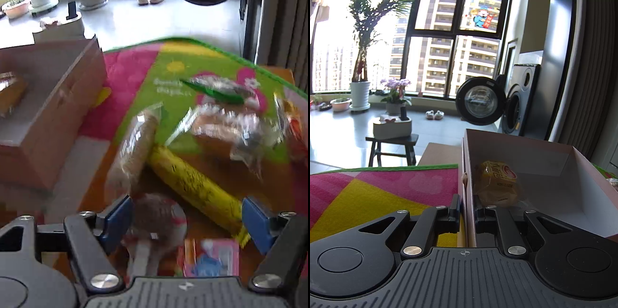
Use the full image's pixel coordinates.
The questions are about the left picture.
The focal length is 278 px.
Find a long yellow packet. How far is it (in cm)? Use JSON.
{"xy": [193, 185], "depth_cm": 23.3}
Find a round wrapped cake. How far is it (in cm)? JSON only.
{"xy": [158, 214], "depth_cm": 23.1}
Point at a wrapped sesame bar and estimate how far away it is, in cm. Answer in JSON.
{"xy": [132, 155], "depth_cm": 23.7}
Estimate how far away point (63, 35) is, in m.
1.104
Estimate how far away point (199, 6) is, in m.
2.041
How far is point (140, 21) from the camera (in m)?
1.897
